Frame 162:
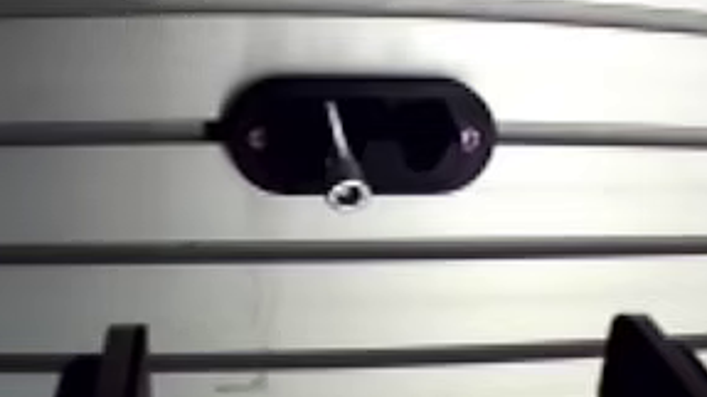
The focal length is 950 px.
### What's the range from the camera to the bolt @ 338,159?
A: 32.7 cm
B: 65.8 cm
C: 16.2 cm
A

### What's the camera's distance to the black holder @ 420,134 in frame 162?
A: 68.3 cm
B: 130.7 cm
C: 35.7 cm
C

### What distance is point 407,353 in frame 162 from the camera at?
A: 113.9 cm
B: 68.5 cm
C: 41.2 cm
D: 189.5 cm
C

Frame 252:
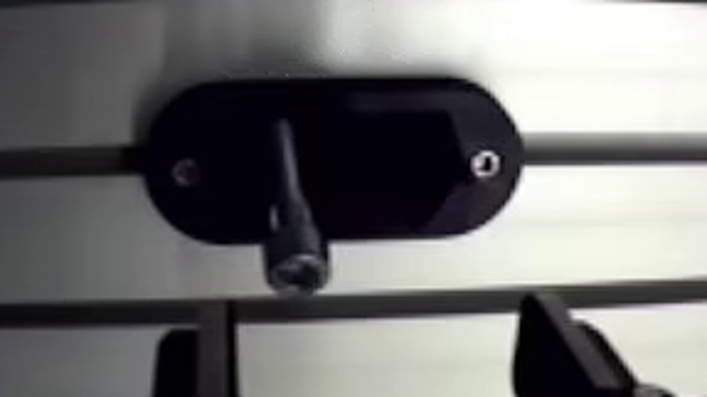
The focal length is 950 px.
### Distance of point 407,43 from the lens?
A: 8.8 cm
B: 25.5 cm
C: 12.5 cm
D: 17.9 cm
B

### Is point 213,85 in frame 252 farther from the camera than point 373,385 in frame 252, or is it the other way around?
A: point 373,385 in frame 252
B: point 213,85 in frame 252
A

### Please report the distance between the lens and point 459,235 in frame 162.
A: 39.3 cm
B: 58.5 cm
A

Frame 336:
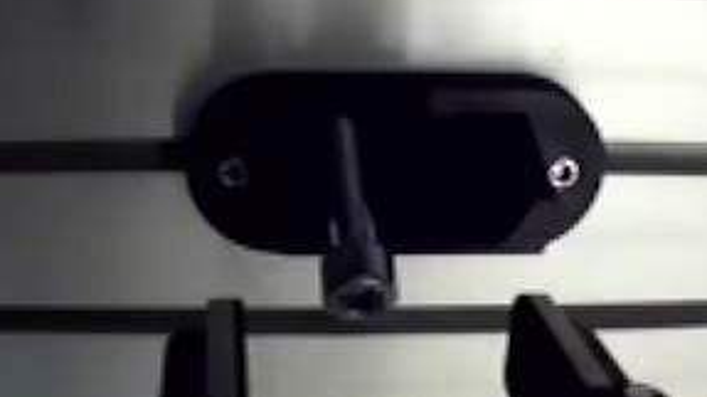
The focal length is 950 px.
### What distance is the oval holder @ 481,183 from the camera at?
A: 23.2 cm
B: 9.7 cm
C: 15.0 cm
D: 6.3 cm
A

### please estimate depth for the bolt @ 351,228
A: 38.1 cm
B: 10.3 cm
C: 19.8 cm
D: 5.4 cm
C

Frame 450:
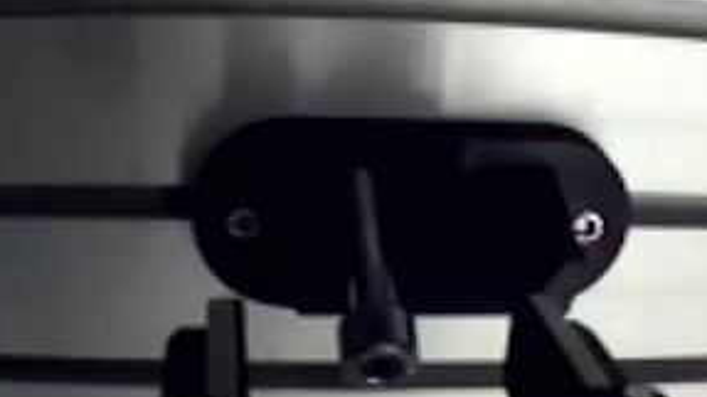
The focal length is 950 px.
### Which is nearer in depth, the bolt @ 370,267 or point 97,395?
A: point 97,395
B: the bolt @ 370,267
B

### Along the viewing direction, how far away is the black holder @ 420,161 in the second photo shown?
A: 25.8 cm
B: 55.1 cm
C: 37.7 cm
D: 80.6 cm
A

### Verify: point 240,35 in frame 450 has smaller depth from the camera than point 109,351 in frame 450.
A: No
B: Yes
B

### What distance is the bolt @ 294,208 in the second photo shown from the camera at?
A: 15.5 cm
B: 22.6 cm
B

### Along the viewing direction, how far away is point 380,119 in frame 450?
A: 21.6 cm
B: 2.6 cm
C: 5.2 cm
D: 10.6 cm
A

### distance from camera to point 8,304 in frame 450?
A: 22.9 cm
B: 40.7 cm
A

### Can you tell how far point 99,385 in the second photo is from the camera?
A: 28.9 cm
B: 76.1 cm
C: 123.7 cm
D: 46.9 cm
A

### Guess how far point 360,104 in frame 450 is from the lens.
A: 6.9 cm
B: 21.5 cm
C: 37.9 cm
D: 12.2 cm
B

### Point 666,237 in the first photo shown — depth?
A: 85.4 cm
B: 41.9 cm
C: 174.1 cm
B

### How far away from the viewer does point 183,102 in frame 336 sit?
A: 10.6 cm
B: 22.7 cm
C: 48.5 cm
B

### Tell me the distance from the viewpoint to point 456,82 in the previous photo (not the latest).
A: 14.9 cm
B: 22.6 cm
B

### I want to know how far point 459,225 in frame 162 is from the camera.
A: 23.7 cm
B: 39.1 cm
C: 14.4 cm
B

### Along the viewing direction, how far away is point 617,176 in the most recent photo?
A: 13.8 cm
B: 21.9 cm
B

